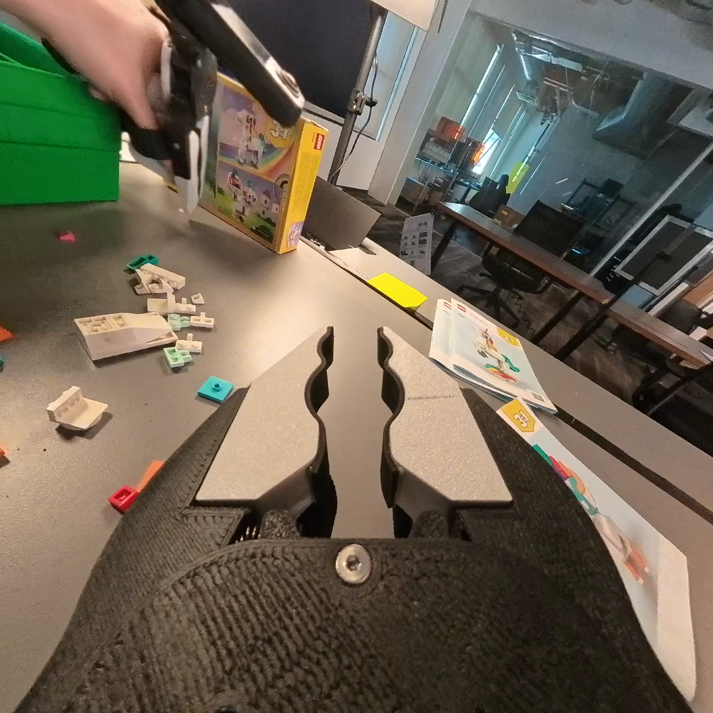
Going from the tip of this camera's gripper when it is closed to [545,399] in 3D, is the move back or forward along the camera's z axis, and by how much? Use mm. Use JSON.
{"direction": "forward", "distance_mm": 189}

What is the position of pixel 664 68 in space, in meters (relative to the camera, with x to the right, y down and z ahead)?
(3.208, -3.000, 3.112)

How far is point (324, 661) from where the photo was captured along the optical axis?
1.59 inches

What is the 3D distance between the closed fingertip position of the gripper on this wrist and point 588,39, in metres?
5.36

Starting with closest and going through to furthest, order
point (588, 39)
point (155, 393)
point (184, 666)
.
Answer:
1. point (184, 666)
2. point (155, 393)
3. point (588, 39)

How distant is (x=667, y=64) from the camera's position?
10.153 feet

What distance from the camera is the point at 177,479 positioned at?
0.224 feet

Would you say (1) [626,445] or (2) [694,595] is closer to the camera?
(2) [694,595]

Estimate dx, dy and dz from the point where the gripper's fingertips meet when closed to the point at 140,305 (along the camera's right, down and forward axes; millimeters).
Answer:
(-164, -25, 75)

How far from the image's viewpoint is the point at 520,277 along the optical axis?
8.141 feet

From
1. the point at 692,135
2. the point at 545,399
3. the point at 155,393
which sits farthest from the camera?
the point at 692,135

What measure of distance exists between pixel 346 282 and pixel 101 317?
26.0 centimetres

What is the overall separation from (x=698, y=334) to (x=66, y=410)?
568.0 cm

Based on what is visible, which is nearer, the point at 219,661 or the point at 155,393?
the point at 219,661

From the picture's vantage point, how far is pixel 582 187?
15.233ft

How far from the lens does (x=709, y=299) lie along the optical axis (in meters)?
3.67

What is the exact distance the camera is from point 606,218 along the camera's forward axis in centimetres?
466.8

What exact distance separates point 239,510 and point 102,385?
0.16 metres

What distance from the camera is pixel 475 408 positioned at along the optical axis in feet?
0.29

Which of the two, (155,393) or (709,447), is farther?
(709,447)

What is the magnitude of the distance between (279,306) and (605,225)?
6284 millimetres

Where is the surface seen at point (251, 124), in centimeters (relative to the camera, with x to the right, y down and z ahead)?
(-11.3, -24.7, 32.0)

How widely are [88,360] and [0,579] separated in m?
0.11

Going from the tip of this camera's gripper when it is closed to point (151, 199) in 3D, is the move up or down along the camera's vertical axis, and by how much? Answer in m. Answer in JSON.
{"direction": "up", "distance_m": 0.176}

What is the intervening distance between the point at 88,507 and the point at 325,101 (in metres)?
2.26

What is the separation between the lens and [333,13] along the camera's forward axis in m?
1.47

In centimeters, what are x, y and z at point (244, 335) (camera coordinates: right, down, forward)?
(-9.2, -1.7, 24.6)
